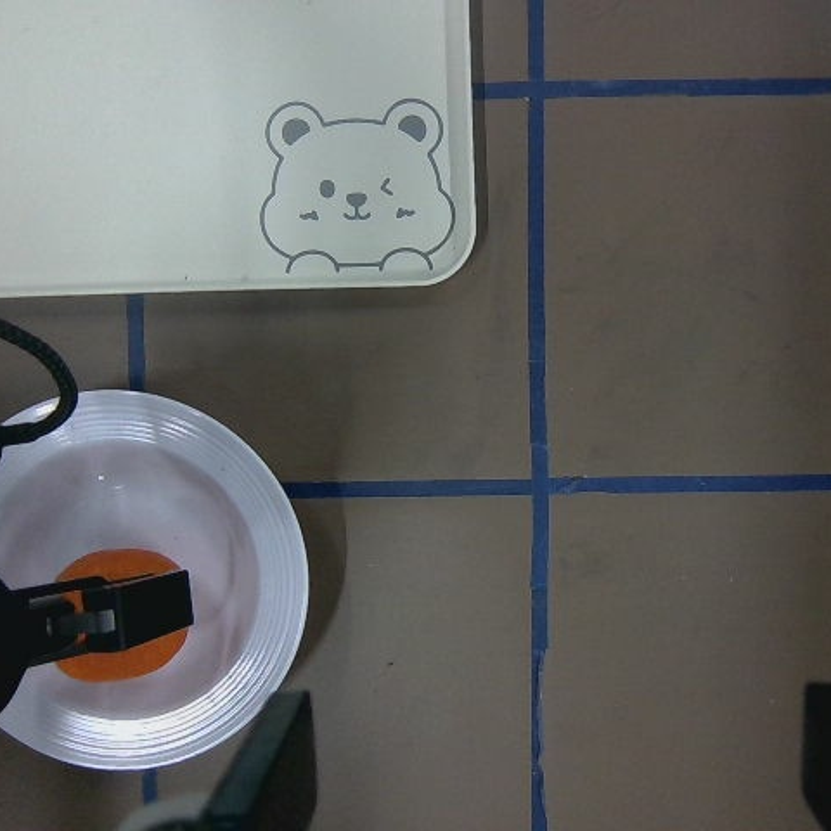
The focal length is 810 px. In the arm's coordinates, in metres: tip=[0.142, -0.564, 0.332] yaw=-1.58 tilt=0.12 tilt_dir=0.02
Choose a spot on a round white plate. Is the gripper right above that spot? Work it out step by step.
Round white plate: pixel (141, 471)
Where the gripper would land: (517, 515)
Gap right in the image: about -0.224 m
Gap up in the image: about 0.032 m
Image right, in the arm's axes = (cos(yaw), sin(yaw)) = (cos(-1.58), sin(-1.58)) = (-0.009, -1.000)
Image up, in the arm's axes = (-sin(yaw), cos(yaw)) = (1.000, -0.009)
Move = gap right * image right + gap up * image up = -0.224 * (-0.009, -1.000) + 0.032 * (1.000, -0.009) = (0.034, 0.224) m
Target = tip + move = (0.142, -0.564) + (0.034, 0.224) = (0.176, -0.340) m
Distance to move = sqrt(0.034^2 + 0.224^2) = 0.227 m
Lined up (within 0.02 m)? 0.227 >= 0.02, so no
